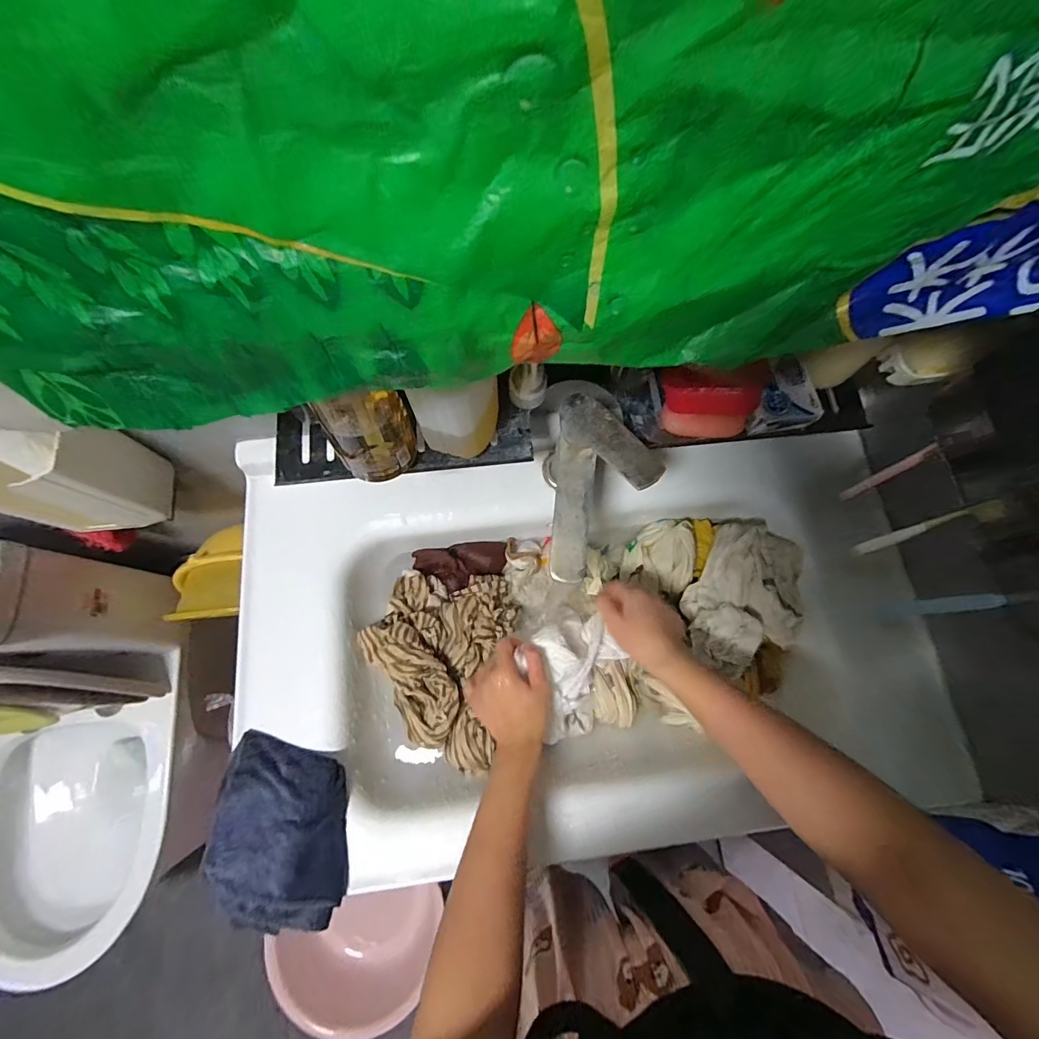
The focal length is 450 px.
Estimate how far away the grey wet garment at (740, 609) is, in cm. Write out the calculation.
Endpoints: (736, 520), (736, 679)
Actual size ≈ 20.1 cm
Size in pixels = 679 - 520 = 159 px
Distance from the camera = focal length × actual size / size in pixels = 450 × 20.1 / 159 = 56.9 cm
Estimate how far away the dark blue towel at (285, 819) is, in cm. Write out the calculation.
Endpoints: (273, 736), (273, 934)
Actual size ≈ 20.3 cm
Size in pixels = 934 - 736 = 198 px
Distance from the camera = focal length × actual size / size in pixels = 450 × 20.3 / 198 = 46.1 cm
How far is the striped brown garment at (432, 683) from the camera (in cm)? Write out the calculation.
Endpoints: (476, 577), (475, 776)
Actual size ≈ 24.5 cm
Size in pixels = √((476 - 475)² + (776 - 577)²) = 199 px
Distance from the camera = focal length × actual size / size in pixels = 450 × 24.5 / 199 = 55.4 cm
